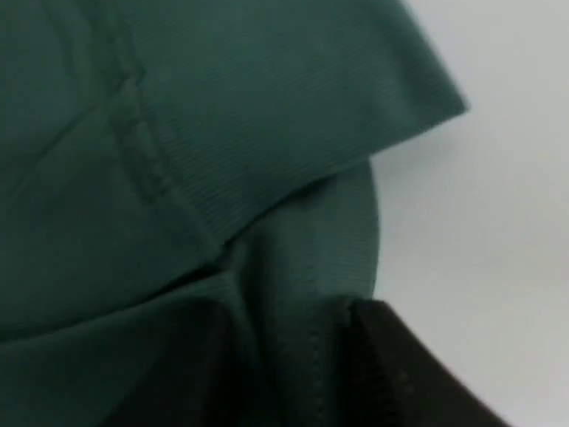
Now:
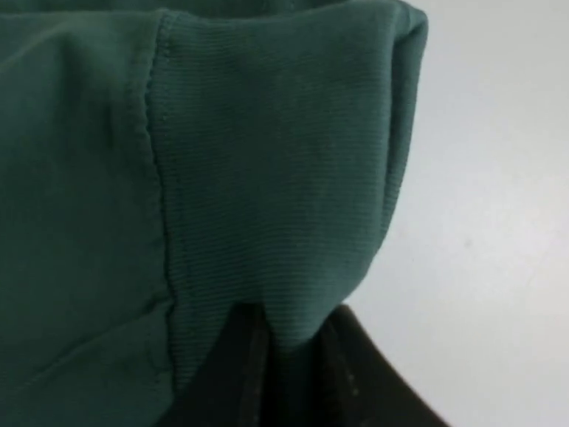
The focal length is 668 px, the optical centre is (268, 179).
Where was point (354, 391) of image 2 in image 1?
on the gripper
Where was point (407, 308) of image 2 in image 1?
out of view
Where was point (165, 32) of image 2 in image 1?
out of view
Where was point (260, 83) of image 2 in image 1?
out of view
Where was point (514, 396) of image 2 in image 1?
out of view
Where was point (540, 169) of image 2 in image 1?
out of view
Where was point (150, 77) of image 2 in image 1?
out of view
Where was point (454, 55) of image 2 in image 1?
out of view
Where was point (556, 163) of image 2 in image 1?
out of view
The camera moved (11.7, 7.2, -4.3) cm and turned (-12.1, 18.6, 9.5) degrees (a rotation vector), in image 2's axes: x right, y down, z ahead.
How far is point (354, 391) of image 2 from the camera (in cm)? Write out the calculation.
Match in image 1: it moves with the camera, so can't triangulate
Estimated depth ≈ 8.5 cm
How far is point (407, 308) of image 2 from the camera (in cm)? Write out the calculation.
Match in image 1: out of view, so can't triangulate
Estimated depth ≈ 18.3 cm
